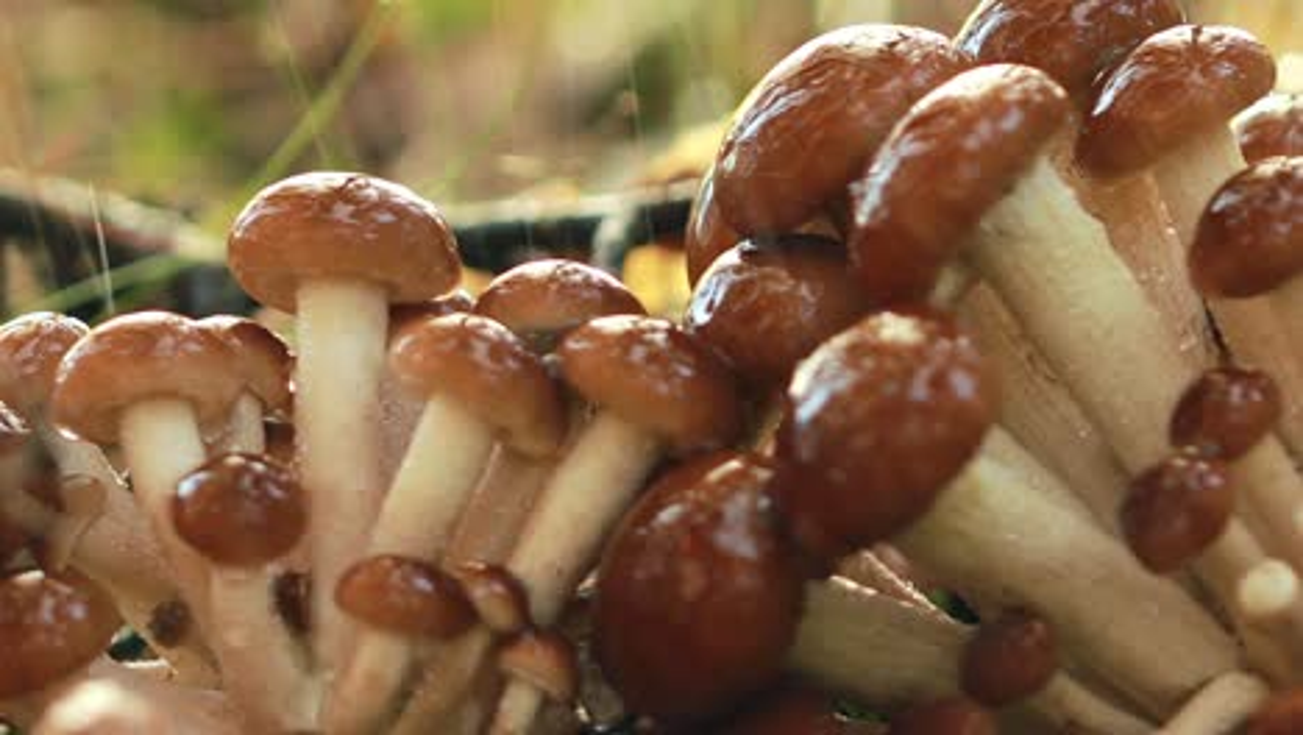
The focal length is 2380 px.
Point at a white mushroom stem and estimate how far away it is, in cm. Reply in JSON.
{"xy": [338, 435], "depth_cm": 32.0}
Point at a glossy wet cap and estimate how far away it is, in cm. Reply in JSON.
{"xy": [697, 591], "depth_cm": 28.4}
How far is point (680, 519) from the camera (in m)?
0.288
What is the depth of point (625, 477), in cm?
30.7
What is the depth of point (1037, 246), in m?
0.294
